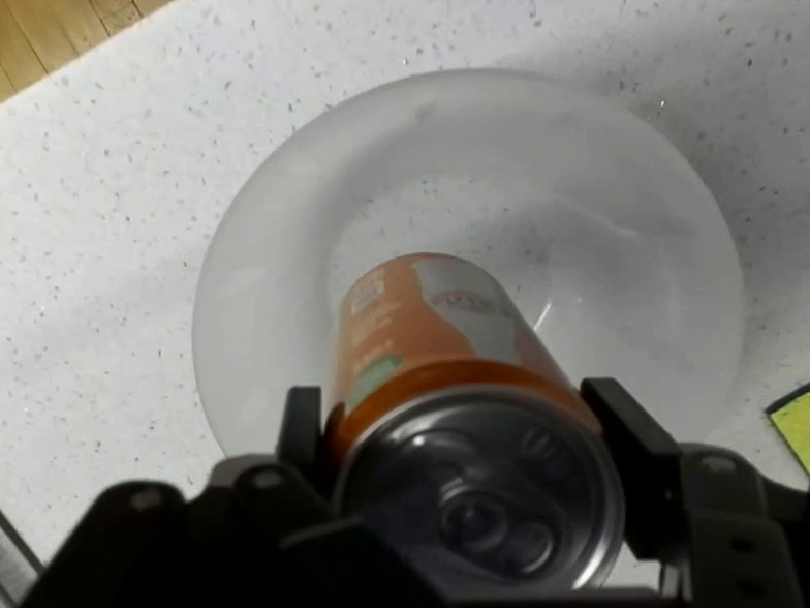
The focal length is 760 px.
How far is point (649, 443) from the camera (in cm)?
13.7
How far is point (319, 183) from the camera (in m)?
0.321
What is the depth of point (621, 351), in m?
0.336
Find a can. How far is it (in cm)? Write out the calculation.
Pixel: (477, 477)
Opposite edges: (327, 441), (588, 409)
Span in the image = √((588 − 327)² + (441 − 409)²) = 263 px
Physical span ≈ 4.7 cm
Distance from the camera = focal length × physical span ÷ span in the image = 760 × 4.7 ÷ 263 = 13.6 cm
